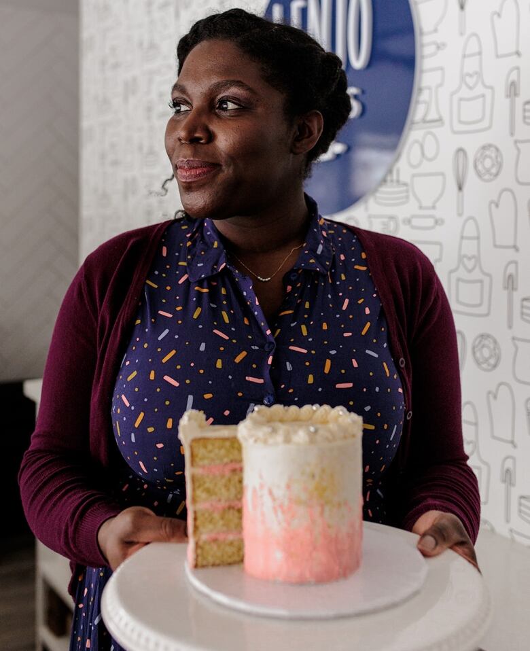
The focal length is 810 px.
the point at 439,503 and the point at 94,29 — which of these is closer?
the point at 439,503

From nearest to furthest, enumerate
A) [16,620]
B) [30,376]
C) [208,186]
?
1. [208,186]
2. [16,620]
3. [30,376]

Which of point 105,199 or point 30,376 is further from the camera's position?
point 30,376

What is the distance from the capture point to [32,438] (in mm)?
1113

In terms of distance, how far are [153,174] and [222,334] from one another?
1759 millimetres

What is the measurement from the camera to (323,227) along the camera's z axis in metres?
1.21

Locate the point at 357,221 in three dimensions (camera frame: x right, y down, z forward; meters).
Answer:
(0.21, -0.24, 1.85)

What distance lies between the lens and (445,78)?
5.18 ft

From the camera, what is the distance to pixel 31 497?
107 cm

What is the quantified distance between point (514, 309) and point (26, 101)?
3.24m

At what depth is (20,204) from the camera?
4.10 meters

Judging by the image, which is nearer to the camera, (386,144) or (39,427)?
(39,427)

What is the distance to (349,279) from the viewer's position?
115cm

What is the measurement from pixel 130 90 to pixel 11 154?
146 centimetres

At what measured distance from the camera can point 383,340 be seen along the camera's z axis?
112 centimetres

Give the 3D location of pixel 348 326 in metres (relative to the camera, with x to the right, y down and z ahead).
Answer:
(0.11, 0.00, 1.09)

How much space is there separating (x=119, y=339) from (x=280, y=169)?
318 millimetres

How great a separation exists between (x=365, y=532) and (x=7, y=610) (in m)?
2.43

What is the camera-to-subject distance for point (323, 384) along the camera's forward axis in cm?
105

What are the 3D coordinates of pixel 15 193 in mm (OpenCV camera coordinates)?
(-1260, -667, 4078)

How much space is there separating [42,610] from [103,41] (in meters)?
2.00

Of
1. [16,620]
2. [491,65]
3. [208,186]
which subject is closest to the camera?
[208,186]

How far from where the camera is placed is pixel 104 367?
42.4 inches
